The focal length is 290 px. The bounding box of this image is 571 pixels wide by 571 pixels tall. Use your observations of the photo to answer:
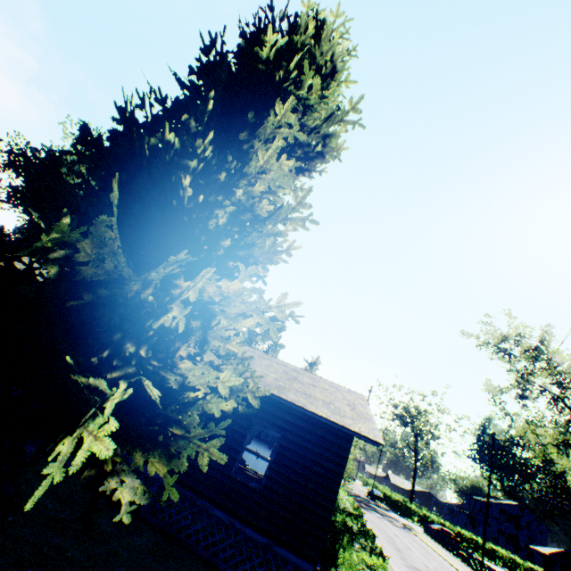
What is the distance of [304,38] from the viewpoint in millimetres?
11336

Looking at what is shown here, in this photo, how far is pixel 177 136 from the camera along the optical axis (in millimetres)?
7938

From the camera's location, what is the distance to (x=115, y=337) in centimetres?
561

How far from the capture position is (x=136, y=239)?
7.18 meters

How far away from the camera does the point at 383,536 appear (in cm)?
2316

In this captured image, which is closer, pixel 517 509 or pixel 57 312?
pixel 57 312

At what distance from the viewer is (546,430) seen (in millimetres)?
23891

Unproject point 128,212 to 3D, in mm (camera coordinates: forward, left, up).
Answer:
(7000, 3839, 1783)

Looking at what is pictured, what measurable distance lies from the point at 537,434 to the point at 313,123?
30.3m

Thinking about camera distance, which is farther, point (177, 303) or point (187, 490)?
point (187, 490)

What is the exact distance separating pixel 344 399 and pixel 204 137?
10552 mm

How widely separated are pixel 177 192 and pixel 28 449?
6.42 m

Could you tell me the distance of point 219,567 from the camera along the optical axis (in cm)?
772

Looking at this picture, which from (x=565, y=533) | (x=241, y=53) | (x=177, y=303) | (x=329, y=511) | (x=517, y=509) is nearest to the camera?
(x=177, y=303)

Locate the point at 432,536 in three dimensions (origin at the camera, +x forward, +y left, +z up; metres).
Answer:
(36.94, -18.99, -32.49)

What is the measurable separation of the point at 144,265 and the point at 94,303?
312cm

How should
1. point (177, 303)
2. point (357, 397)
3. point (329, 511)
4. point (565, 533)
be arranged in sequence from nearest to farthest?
point (177, 303) < point (329, 511) < point (357, 397) < point (565, 533)

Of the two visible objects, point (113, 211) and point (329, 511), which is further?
point (329, 511)

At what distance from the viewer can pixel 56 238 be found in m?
3.99

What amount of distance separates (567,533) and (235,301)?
4602 inches

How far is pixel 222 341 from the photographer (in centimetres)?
661

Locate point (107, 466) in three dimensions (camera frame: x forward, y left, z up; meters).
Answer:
(5.22, 3.26, -3.30)

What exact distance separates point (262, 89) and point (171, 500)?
13.4 meters
